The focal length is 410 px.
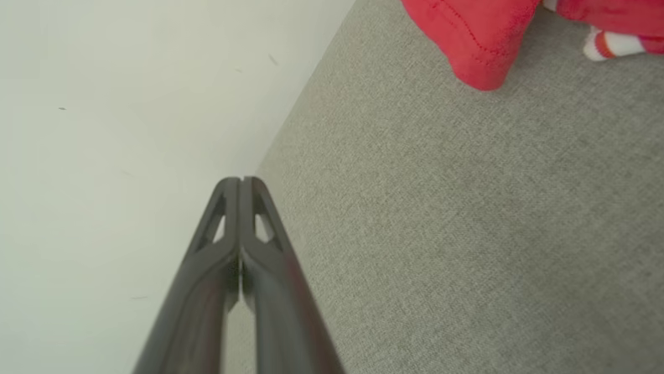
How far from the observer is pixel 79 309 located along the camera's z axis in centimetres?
72.1

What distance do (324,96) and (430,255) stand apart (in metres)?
0.198

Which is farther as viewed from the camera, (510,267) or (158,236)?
(158,236)

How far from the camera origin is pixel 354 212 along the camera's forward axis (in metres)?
0.256

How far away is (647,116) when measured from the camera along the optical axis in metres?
0.141

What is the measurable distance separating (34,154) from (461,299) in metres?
0.612

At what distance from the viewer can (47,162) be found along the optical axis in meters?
0.553

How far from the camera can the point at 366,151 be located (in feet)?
0.870

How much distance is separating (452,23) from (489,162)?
0.059 meters

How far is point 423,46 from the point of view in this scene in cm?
24.4

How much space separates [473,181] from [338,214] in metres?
0.100

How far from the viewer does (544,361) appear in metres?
0.150

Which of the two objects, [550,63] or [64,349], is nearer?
[550,63]

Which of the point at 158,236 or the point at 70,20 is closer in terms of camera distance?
the point at 70,20

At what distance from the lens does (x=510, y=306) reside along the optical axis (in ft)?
0.533

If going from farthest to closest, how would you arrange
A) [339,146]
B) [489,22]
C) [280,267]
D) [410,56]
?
[339,146] > [410,56] > [489,22] > [280,267]

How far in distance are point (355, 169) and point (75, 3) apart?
41.0cm

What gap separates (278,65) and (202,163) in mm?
195

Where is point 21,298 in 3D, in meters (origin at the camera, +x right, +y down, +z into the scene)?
(-0.551, 0.205, 0.669)

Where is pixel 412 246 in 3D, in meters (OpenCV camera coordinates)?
(0.036, 0.028, 0.208)

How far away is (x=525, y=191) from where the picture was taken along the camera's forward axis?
0.168 m

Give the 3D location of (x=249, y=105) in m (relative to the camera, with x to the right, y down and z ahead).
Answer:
(-0.115, -0.115, 0.568)

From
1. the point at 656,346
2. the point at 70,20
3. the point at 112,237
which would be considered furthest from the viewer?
the point at 112,237
